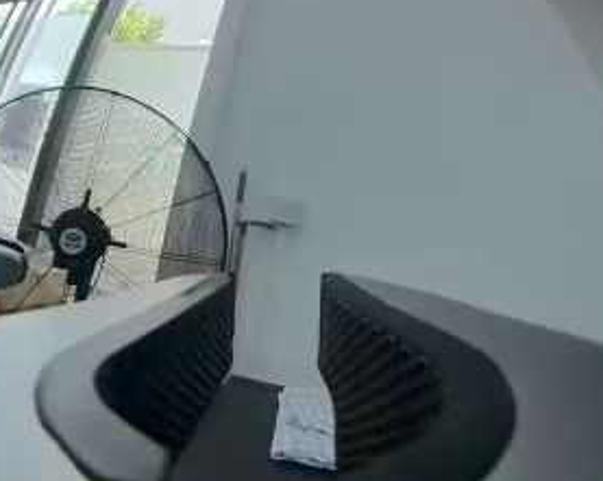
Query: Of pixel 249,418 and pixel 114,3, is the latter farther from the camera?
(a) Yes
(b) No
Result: a
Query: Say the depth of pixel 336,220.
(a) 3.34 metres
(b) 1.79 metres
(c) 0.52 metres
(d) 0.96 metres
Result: d
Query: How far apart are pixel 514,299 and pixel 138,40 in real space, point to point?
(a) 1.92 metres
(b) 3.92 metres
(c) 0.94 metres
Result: a
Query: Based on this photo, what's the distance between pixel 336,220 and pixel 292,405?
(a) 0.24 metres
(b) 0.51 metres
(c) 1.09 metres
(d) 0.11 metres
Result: b
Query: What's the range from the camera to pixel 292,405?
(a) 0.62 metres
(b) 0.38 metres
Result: a
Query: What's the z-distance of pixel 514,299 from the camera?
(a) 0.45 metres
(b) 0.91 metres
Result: b
